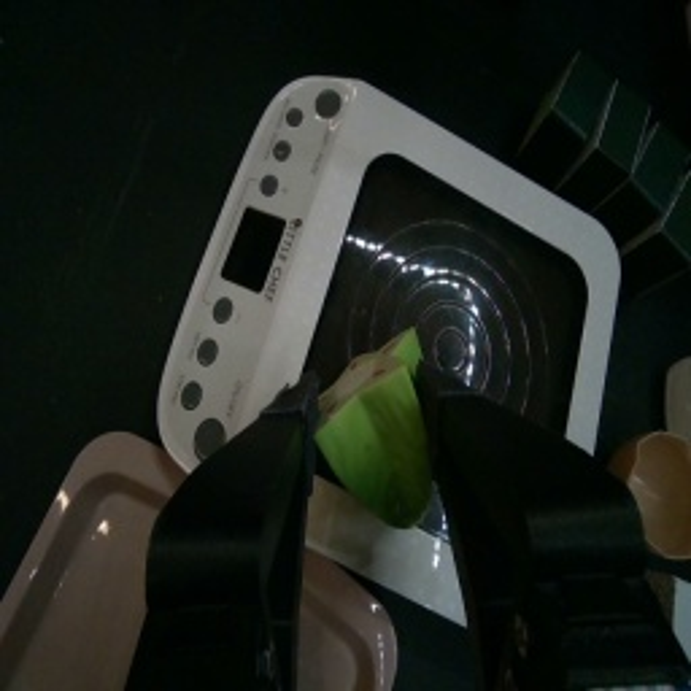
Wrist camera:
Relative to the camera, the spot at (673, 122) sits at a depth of 0.25 metres.
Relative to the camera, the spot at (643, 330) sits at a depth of 0.22 metres.
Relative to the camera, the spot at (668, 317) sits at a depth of 0.23 metres.
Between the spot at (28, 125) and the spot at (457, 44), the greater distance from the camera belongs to the spot at (457, 44).
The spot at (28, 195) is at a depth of 0.19 metres.
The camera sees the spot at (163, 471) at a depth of 0.17 metres.
